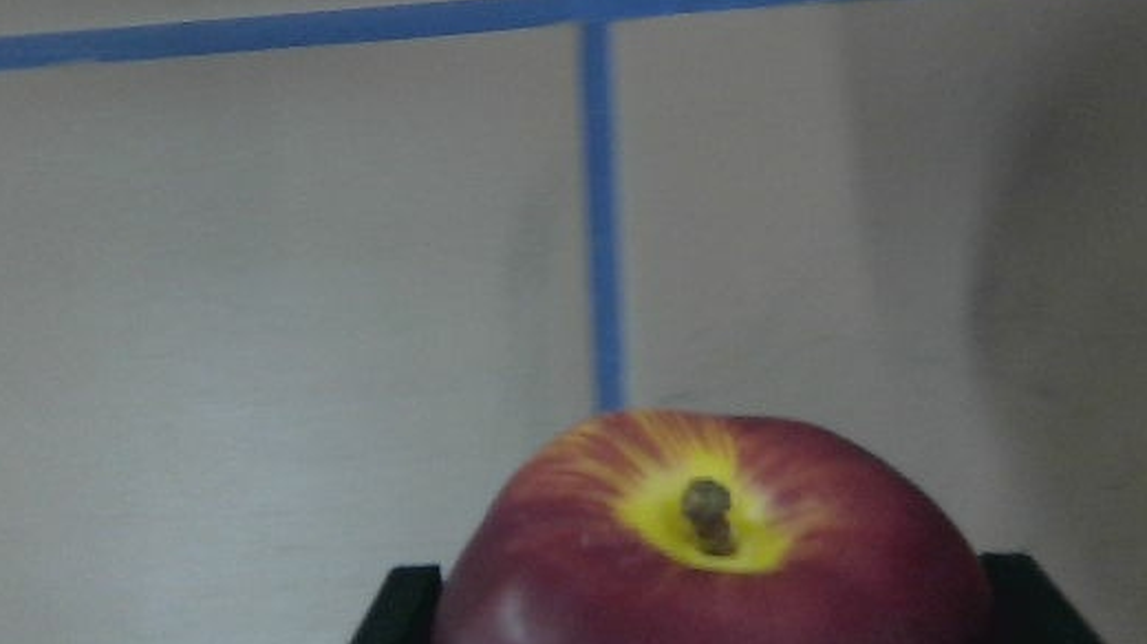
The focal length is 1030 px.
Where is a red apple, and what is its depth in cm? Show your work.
Position in the image: (684, 583)
Edges: (446, 582), (984, 582)
Size in the image = 984 - 446 = 538 px
Real size ≈ 7.7 cm
Depth = focal length × real size / size in the image = 1030 × 7.7 / 538 = 14.7 cm
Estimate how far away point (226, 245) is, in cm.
31.1
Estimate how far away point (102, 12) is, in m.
0.305
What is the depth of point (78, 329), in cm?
31.5
